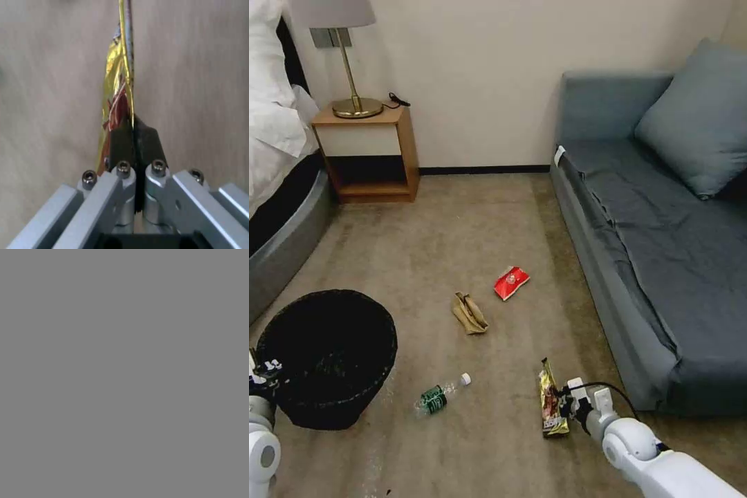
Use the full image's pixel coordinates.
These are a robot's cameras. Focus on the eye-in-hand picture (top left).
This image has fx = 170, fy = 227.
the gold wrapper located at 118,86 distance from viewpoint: 138 mm
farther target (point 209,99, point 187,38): point 187,38
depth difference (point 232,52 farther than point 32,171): 37 mm
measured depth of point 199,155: 210 mm
